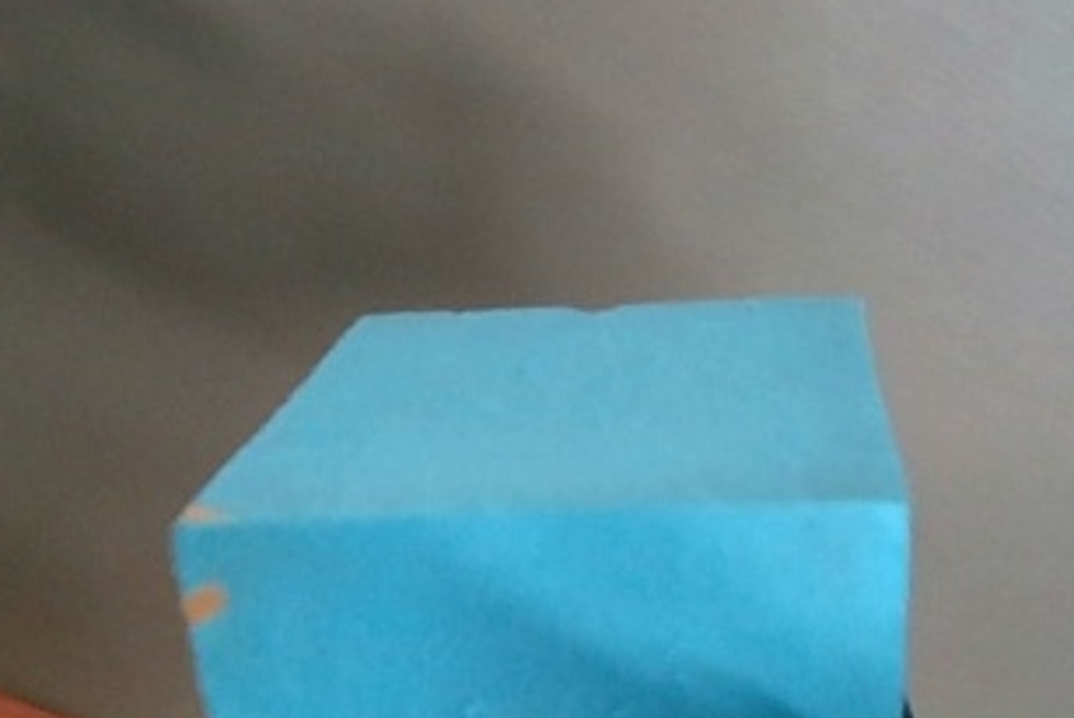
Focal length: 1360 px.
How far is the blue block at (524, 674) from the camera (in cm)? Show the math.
True span ≈ 6.0 cm
Edge pixels: (201, 674), (900, 674)
Span in the image = 900 - 201 = 699 px
Distance = focal length · true span / span in the image = 1360 · 6.0 / 699 = 11.7 cm
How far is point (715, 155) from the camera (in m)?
0.292
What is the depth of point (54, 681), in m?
0.323
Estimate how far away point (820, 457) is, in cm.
11.9
